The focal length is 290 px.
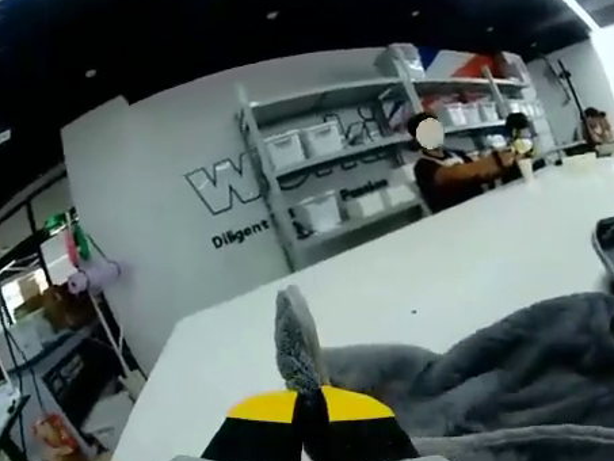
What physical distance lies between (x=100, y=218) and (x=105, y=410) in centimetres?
156.3

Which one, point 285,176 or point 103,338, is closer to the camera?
point 103,338

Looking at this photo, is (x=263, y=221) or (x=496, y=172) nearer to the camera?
(x=496, y=172)

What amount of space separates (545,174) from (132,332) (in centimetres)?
322.4

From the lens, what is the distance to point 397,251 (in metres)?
0.77

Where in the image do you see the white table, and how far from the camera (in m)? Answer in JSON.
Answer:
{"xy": [438, 284], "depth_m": 0.462}

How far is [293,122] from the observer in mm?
2677

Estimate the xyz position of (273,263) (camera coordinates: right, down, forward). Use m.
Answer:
(-0.312, 0.302, 2.619)

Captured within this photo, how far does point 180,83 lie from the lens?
2.41 meters

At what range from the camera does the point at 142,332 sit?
6.947 feet

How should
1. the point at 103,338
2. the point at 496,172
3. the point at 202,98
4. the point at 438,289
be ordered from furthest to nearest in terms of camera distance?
the point at 202,98 → the point at 103,338 → the point at 496,172 → the point at 438,289

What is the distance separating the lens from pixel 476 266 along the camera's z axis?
46.3 centimetres

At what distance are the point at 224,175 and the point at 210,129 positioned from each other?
0.48 metres

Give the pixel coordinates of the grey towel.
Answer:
[519, 399]

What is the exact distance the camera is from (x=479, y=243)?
0.58 metres

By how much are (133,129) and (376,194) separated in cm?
226.8

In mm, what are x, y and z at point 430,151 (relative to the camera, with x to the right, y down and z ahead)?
(809, -541, 1735)

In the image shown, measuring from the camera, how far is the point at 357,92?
2.46 m

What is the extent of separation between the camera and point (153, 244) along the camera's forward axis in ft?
7.34
